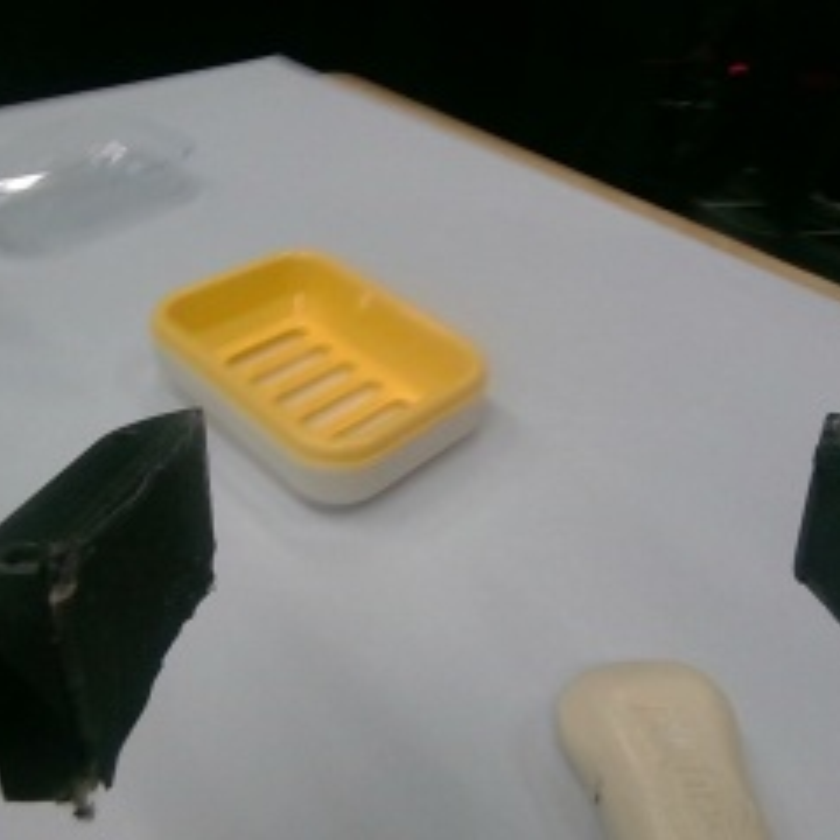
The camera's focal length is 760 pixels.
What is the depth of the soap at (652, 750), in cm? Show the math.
Real size ≈ 4.7 cm
Edge pixels: (565, 750), (743, 750)
Size in the image = 743 − 565 = 178 px
Distance from the camera = focal length × real size / size in the image = 760 × 4.7 / 178 = 20.1 cm
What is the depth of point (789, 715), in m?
0.24
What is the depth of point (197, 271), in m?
0.41
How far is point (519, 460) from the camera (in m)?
0.32
